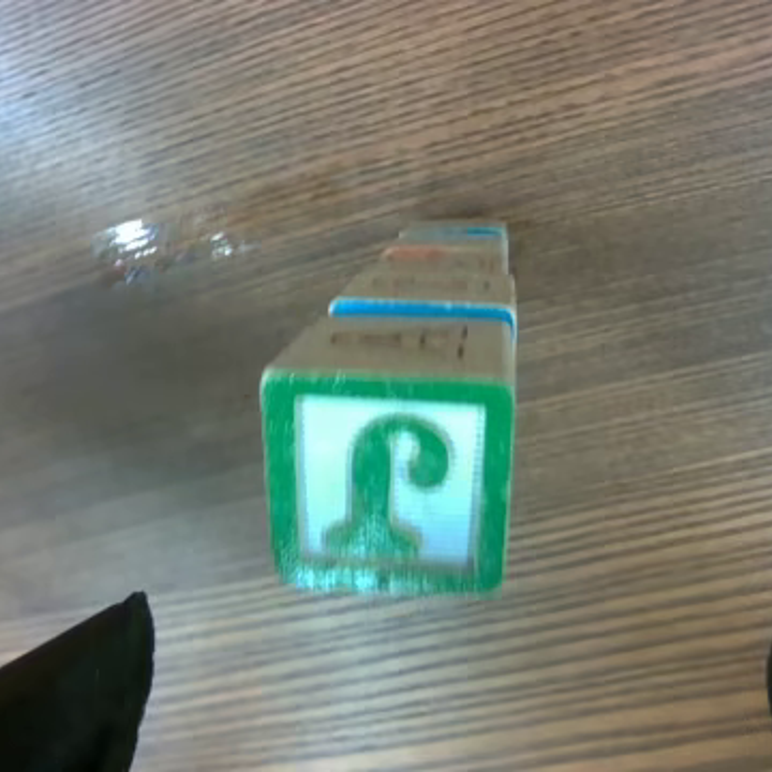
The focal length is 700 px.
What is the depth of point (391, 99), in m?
0.211
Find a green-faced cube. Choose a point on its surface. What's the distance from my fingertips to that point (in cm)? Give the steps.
Where the fingertips would meet: pixel (459, 640), depth ~ 9.5 cm
Green-faced cube: pixel (389, 389), depth ~ 8.0 cm
Ahead = object depth - fingertip depth = 8.0 - 9.5 = -1.5 cm
Right of the fingertips ~ -0.8 cm
Down from the fingertips ~ -3.4 cm
Total distance = sqrt(ahead**2 + right**2 + down**2) = sqrt((-1.5)**2 + (-0.8)**2 + (-3.4)**2) = 3.8 cm
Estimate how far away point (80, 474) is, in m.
0.260
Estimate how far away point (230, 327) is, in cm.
23.7
